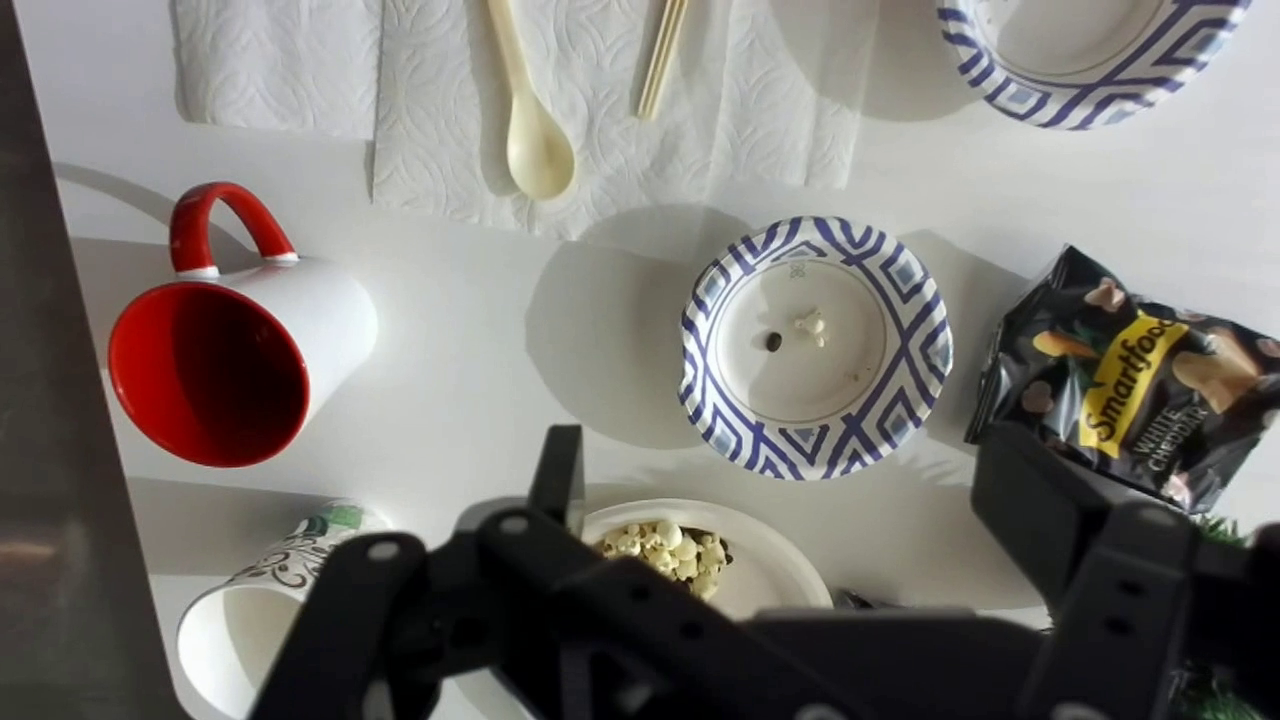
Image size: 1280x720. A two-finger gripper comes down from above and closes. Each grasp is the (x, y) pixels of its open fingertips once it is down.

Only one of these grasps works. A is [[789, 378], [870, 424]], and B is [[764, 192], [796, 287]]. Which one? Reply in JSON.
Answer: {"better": "B", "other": "too_narrow"}

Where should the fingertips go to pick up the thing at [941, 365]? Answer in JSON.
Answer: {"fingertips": [[683, 427], [743, 385]]}

